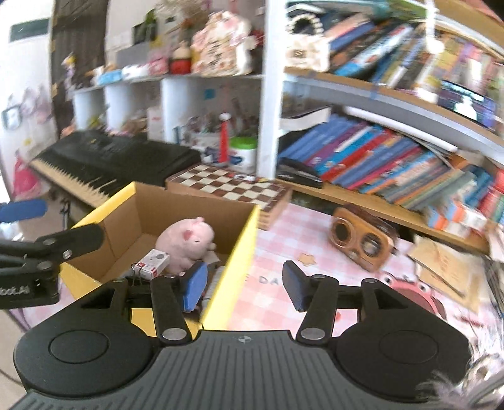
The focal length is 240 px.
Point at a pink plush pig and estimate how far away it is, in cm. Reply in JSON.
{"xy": [186, 239], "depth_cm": 32.8}
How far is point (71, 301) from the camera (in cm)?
29.0
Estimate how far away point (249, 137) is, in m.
0.73
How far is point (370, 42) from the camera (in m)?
0.37
